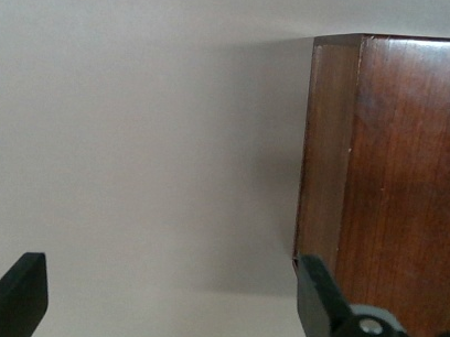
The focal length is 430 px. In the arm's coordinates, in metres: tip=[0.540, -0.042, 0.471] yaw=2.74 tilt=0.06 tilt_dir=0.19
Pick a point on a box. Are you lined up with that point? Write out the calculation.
Box: pixel (438, 210)
Where the gripper would land: (209, 117)
Offset right in the image ≈ 0.237 m
Offset up in the image ≈ -0.071 m
Image right, in the arm's axes = (cos(yaw), sin(yaw)) = (cos(2.74), sin(2.74)) = (-0.920, 0.391)
Image up, in the arm's axes = (-sin(yaw), cos(yaw)) = (-0.391, -0.920)
Move = offset right * image right + offset up * image up = 0.237 * (-0.920, 0.391) + (-0.071) * (-0.391, -0.920) = (-0.190, 0.158) m
Goal = tip + move = (0.540, -0.042) + (-0.190, 0.158) = (0.350, 0.116) m
Length of the move = sqrt((-0.190)^2 + 0.158^2) = 0.247 m
Lined up (within 0.02 m)? 0.247 >= 0.02, so no
